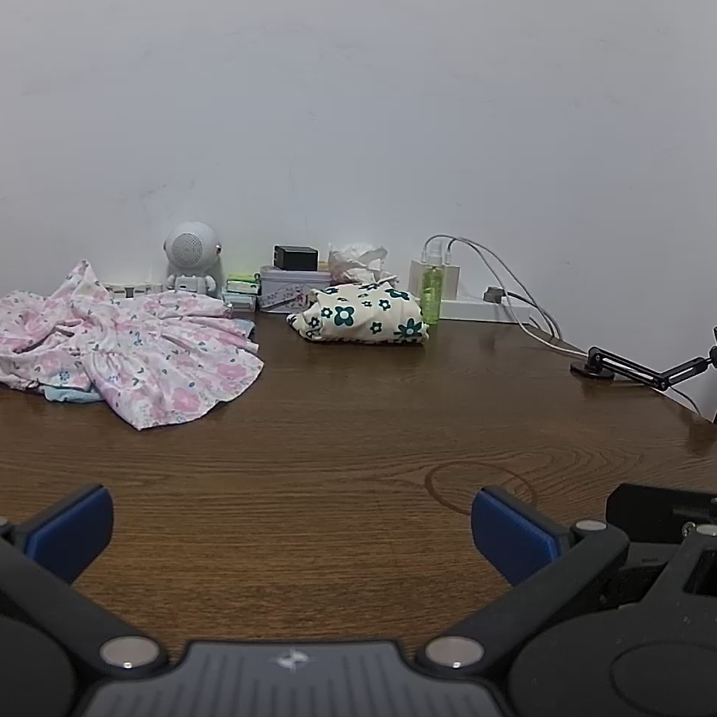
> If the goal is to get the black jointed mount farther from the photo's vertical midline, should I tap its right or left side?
left
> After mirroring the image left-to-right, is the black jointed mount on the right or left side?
left
